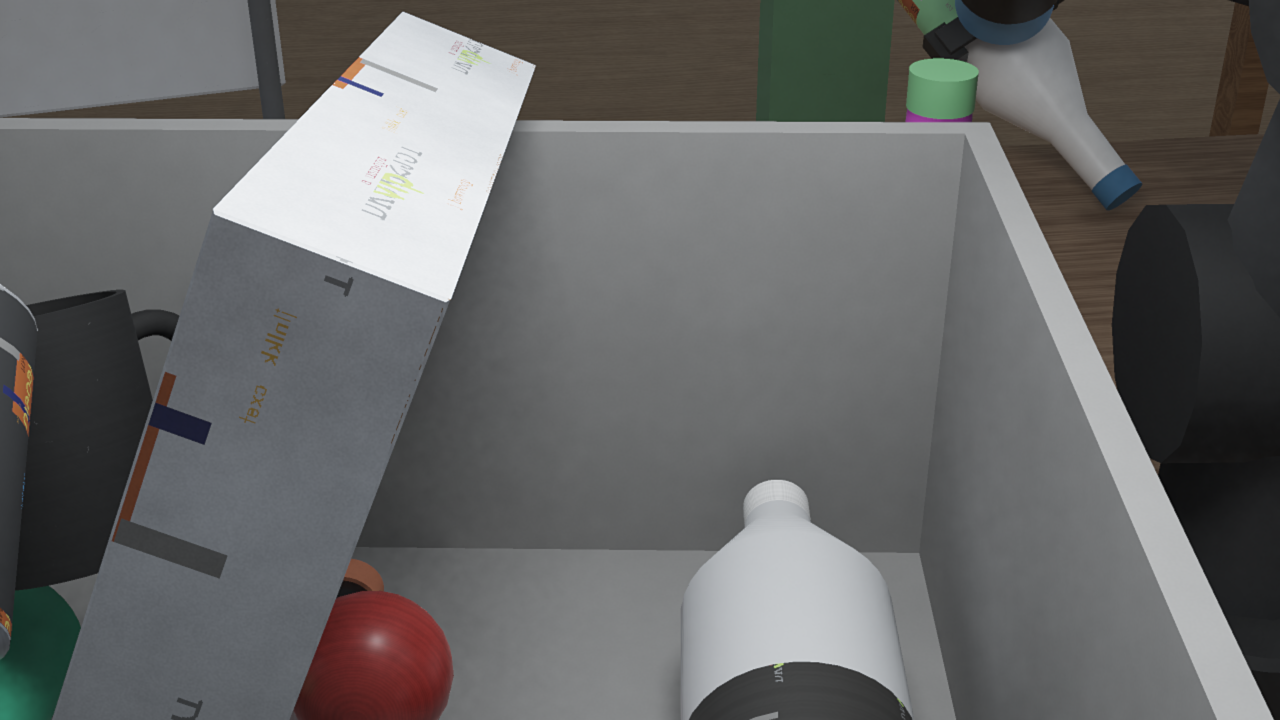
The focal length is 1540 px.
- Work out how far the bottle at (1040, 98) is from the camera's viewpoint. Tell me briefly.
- Roughly 108.3 cm from the viewpoint.
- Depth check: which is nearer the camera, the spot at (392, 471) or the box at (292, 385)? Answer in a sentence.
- The box at (292, 385) is nearer.
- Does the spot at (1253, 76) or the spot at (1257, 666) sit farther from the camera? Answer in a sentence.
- The spot at (1253, 76) is more distant.
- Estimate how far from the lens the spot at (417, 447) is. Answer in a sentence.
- That's 72.2 cm.
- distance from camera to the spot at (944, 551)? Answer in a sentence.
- It's roughly 67.8 cm from the lens.
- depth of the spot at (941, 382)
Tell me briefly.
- Roughly 68.9 cm from the viewpoint.
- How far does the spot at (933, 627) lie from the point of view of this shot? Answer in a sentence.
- The depth is 69.9 cm.
